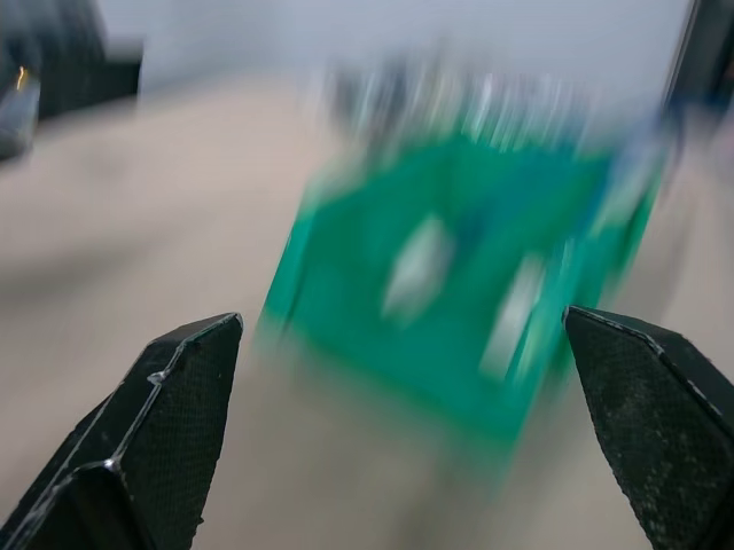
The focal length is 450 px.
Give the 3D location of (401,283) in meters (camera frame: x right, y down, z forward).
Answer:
(0.022, 0.005, 0.244)

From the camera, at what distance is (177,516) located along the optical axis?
67mm

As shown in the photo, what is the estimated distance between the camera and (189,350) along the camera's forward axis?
7.5cm

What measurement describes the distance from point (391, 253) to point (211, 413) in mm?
170

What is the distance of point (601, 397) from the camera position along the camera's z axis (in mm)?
85

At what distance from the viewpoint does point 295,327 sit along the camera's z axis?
189mm

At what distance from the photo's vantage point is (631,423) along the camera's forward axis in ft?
0.249

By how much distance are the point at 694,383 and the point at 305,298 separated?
0.488ft

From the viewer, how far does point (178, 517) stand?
6.8 centimetres

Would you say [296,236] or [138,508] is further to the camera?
[296,236]

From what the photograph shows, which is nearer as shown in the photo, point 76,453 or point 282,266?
point 76,453

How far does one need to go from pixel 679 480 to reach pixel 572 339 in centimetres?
3.5

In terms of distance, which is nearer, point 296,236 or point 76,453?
point 76,453

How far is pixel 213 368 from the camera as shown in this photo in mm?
84

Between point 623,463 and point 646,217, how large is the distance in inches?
7.71

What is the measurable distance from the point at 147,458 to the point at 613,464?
0.079 m

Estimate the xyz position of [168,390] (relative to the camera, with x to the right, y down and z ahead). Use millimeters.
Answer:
(-29, 17, 67)

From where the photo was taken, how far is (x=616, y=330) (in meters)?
0.081

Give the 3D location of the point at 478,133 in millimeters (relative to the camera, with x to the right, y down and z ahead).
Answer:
(74, -89, 284)

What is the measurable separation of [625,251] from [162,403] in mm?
213

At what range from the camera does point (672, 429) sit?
66 millimetres
